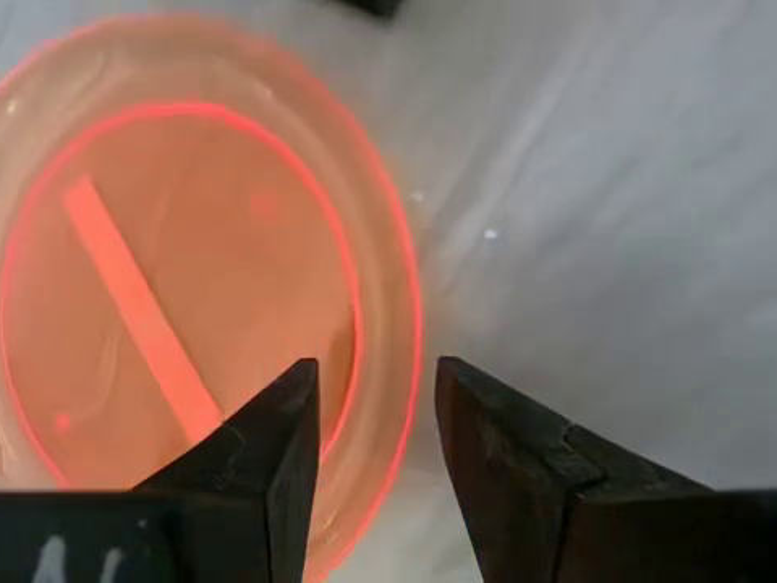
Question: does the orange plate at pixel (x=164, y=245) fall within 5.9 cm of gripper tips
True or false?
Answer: false

